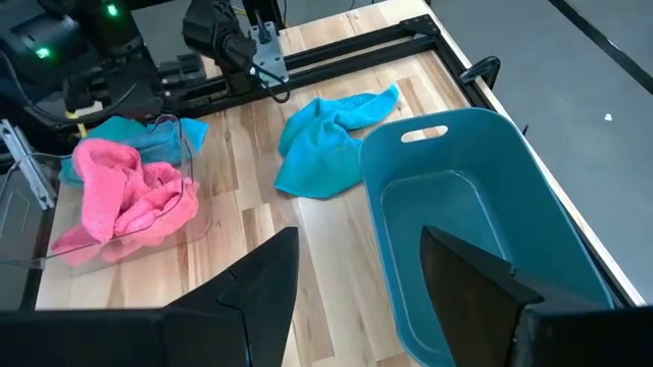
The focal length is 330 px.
Find the left/right offset of the pink towel at (139,200) relative to the tips of the gripper. Roughly is fine. Spell it out.
Left eleven inches.
Which way to the blue towel at (318,149) from the tool tip, left or right?
Left.
Distance from the jaw tips to the blue towel at (318,149) along the approach axis? Roughly is fine. Spell it out.
Fifteen inches.
